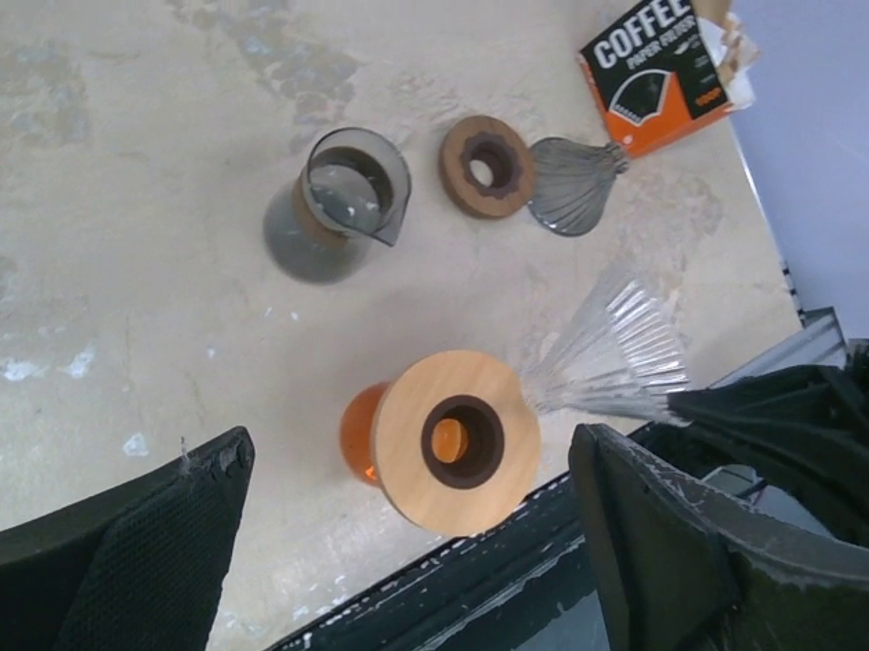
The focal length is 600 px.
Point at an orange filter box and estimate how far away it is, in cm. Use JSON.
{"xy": [650, 69], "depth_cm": 61.1}
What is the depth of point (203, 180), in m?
0.474
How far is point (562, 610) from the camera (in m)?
0.559
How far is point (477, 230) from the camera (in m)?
0.581
